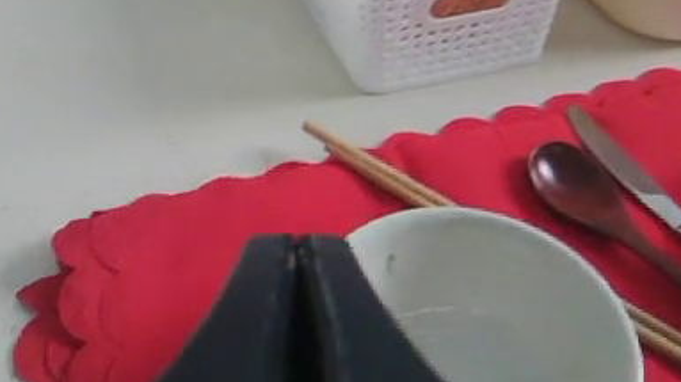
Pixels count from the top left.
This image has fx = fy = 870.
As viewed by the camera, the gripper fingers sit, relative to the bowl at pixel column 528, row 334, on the left.
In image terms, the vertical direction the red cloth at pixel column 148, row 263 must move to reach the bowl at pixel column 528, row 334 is down.
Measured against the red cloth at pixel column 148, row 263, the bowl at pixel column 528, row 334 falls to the right in the image.
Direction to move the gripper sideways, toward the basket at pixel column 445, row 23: right.
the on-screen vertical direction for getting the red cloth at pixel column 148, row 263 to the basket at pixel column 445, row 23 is up
